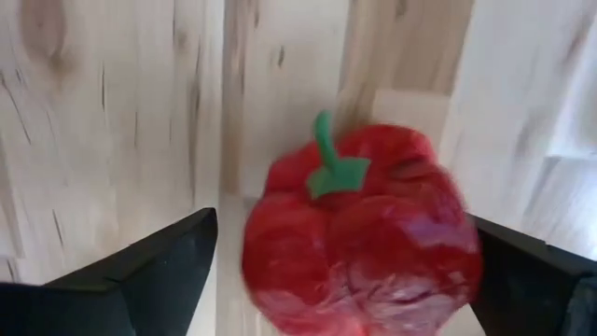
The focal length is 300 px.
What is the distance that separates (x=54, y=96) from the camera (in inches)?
4.67

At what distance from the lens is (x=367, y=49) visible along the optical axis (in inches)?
4.45

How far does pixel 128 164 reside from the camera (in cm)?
12.6

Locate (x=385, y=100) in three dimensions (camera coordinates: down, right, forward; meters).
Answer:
(-0.027, 0.032, 0.118)

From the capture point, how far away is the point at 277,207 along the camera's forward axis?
0.280 feet

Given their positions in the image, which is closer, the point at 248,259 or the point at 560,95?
the point at 248,259

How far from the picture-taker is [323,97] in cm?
11.8

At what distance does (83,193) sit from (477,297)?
154mm

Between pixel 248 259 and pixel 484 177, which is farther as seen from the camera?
pixel 484 177

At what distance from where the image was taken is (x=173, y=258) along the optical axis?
0.08 metres

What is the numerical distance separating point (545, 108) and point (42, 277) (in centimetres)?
23.3

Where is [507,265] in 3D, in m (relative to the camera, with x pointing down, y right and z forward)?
(0.024, 0.051, 0.075)

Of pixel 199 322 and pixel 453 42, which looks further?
pixel 199 322

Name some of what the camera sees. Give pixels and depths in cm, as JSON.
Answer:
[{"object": "red toy pepper", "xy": [364, 234], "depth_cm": 7.4}]

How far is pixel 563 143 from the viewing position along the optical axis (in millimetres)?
123

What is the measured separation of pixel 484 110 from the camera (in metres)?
0.12

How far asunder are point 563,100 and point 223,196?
0.466ft

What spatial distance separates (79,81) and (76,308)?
102mm
